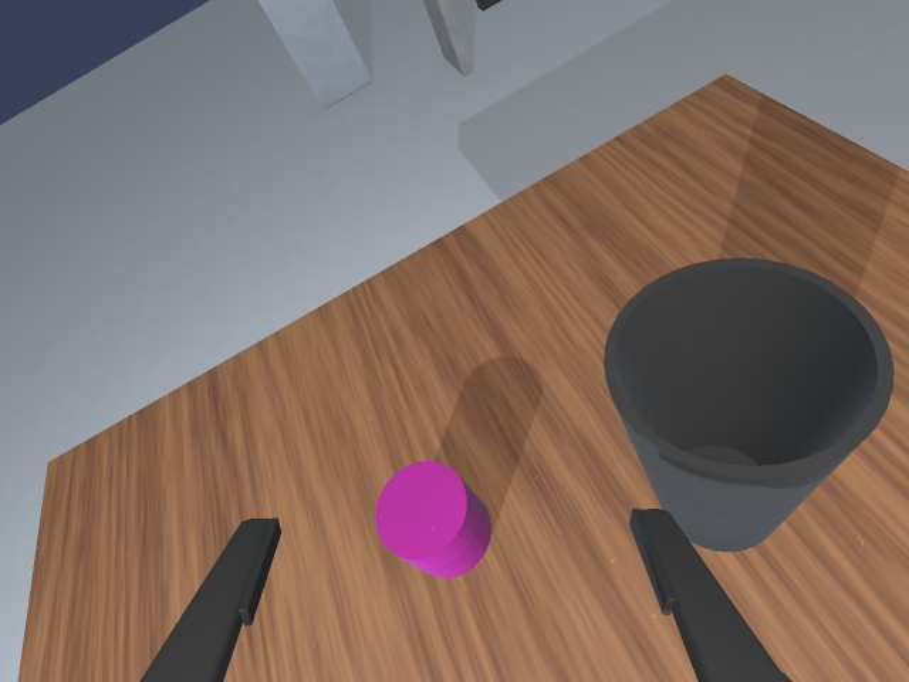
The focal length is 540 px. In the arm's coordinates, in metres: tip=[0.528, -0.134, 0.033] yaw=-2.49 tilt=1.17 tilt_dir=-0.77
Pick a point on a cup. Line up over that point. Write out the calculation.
Cup: pixel (744, 391)
Going straight down, the gripper lands at: (558, 609)
Gap right in the image ≈ 0.086 m
Gap up in the image ≈ 0.058 m
Image right, in the arm's axes = (cos(yaw), sin(yaw)) = (cos(-2.49), sin(-2.49)) = (-0.795, -0.606)
Image up, in the arm's axes = (-sin(yaw), cos(yaw)) = (0.606, -0.795)
Move = gap right * image right + gap up * image up = 0.086 * (-0.795, -0.606) + 0.058 * (0.606, -0.795) = (-0.033, -0.098) m
Goal = tip + move = (0.528, -0.134) + (-0.033, -0.098) = (0.495, -0.232) m
Distance to move = sqrt((-0.033)^2 + (-0.098)^2) = 0.103 m
Lined up to begin with (within 0.02 m)? 0.103 >= 0.02, so no
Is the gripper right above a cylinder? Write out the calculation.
Cylinder: pixel (433, 519)
Going straight down, the gripper lands at: (558, 609)
Gap right in the image ≈ -0.041 m
Gap up in the image ≈ 0.031 m
Image right, in the arm's axes = (cos(yaw), sin(yaw)) = (cos(-2.49), sin(-2.49)) = (-0.795, -0.606)
Image up, in the arm's axes = (-sin(yaw), cos(yaw)) = (0.606, -0.795)
Move = gap right * image right + gap up * image up = -0.041 * (-0.795, -0.606) + 0.031 * (0.606, -0.795) = (0.051, 0.000) m
Goal = tip + move = (0.528, -0.134) + (0.051, 0.000) = (0.579, -0.134) m
Distance to move = sqrt(0.051^2 + 0.000^2) = 0.051 m
Lined up (within 0.02 m)? 0.051 >= 0.02, so no
